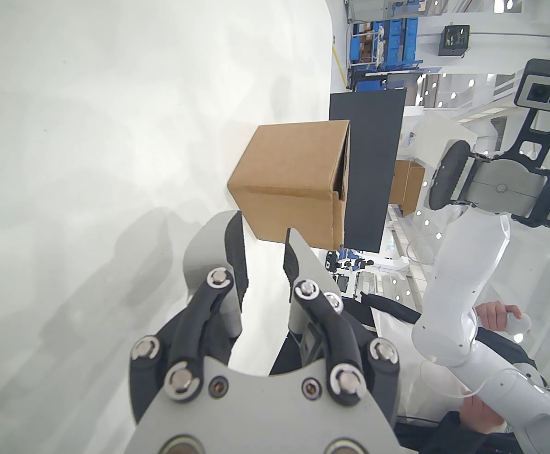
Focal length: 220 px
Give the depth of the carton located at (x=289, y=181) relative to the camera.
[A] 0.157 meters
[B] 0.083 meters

A

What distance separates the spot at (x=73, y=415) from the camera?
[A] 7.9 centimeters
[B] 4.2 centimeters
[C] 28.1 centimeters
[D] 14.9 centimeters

A

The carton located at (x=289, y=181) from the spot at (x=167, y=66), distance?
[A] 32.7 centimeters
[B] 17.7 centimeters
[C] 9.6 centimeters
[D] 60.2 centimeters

C

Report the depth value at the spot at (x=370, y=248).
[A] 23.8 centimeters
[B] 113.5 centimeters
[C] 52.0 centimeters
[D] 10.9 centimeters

B

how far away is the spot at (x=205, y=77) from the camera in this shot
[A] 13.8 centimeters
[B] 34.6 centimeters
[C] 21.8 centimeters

A

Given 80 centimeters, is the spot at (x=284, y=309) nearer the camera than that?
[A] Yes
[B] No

A

